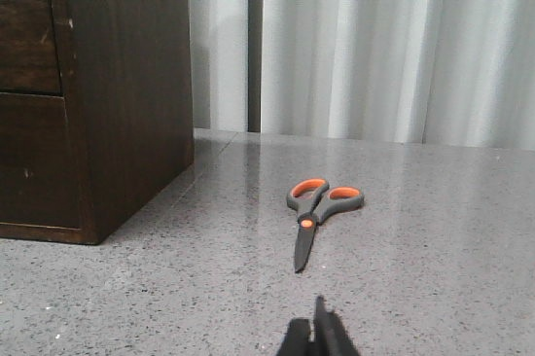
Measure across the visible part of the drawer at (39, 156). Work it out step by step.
True span ≈ 9.8 cm
Edge pixels: (39, 95), (39, 224)
Apparent span = 224 - 95 = 129 px
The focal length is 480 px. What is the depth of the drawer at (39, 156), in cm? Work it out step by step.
Distance from the camera = focal length × true span / apparent span = 480 × 9.8 / 129 = 36.5 cm
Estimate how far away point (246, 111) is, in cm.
78.0
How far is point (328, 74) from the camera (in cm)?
75.4
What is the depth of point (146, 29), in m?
0.426
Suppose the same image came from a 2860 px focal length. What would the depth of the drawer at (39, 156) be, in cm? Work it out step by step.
Distance from the camera = focal length × true span / apparent span = 2860 × 9.8 / 129 = 217.3 cm
